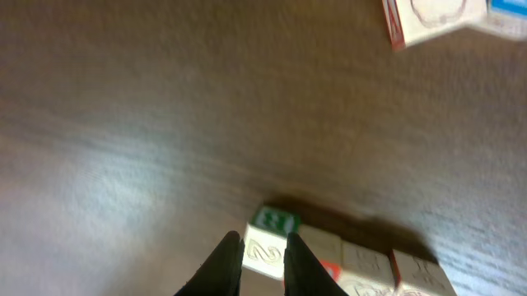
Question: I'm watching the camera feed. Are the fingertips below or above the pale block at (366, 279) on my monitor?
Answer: Above

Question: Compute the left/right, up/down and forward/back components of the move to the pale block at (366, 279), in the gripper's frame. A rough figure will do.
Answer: 6 cm to the right, 6 cm down, 3 cm forward

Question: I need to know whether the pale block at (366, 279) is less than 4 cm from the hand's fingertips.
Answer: No

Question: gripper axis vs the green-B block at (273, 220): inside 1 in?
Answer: No

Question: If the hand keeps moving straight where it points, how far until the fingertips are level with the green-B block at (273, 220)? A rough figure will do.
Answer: 7 cm

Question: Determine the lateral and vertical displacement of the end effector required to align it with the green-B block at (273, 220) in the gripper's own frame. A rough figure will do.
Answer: 1 cm to the right, 4 cm down

